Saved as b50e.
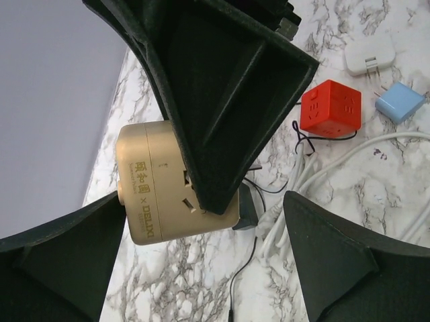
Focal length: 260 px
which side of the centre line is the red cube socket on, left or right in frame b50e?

right

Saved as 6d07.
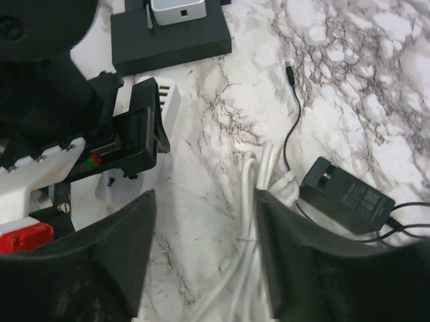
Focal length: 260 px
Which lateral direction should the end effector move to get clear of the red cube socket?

right

